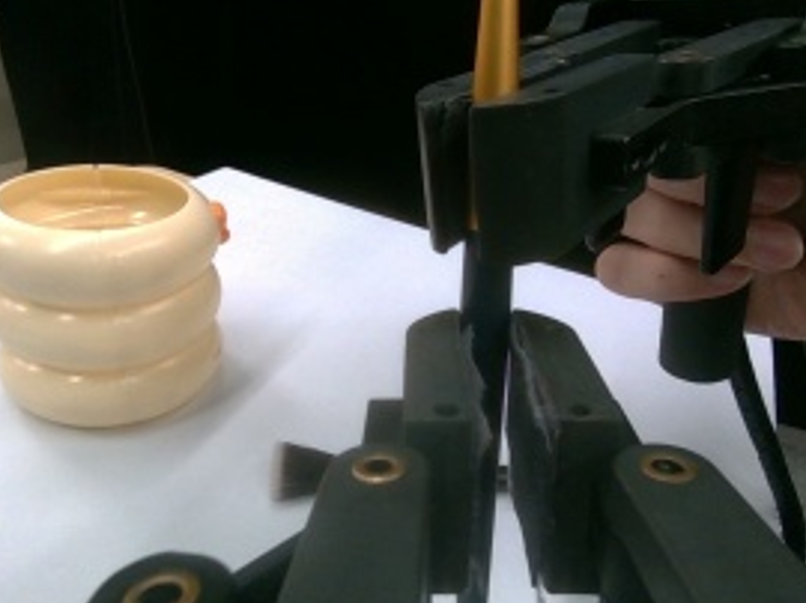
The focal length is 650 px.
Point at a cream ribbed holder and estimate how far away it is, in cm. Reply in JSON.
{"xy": [91, 237], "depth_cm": 25.7}
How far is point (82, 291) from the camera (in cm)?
26.1
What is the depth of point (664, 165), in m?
0.114
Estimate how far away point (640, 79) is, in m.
0.107
